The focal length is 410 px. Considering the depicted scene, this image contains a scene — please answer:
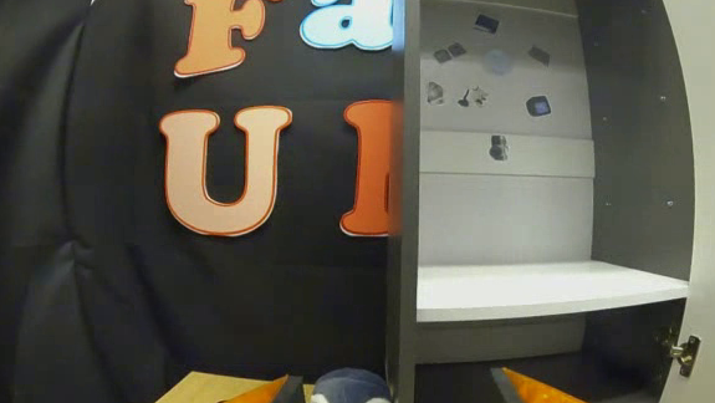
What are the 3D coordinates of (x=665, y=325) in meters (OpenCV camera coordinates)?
(0.385, 0.181, 0.368)

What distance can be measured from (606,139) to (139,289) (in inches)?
41.81

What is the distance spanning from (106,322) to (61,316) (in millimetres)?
124

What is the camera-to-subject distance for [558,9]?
632 millimetres

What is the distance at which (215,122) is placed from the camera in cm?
82.4

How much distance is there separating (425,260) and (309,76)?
1.668ft

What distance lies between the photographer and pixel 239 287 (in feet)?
2.68

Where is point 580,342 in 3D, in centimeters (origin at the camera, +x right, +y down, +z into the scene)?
(39.0, 28.8, 58.5)

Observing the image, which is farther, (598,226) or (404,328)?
(598,226)

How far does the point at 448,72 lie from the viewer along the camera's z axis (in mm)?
648

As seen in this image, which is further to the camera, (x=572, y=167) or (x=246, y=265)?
(x=246, y=265)

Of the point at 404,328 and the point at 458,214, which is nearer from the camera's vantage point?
the point at 404,328

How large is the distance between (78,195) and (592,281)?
1037 mm

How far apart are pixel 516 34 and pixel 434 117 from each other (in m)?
0.26

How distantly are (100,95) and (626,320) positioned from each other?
48.16 inches

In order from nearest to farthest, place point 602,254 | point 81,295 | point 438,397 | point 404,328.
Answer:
1. point 404,328
2. point 438,397
3. point 602,254
4. point 81,295

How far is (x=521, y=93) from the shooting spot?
0.64m

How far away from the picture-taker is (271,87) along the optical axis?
0.83 meters

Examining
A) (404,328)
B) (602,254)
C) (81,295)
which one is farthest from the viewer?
(81,295)

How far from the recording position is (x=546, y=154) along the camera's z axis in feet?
2.02

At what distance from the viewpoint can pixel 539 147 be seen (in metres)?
0.62

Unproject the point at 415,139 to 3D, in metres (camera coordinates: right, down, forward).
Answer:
(0.052, -0.062, 0.347)

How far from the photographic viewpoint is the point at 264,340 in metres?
0.82
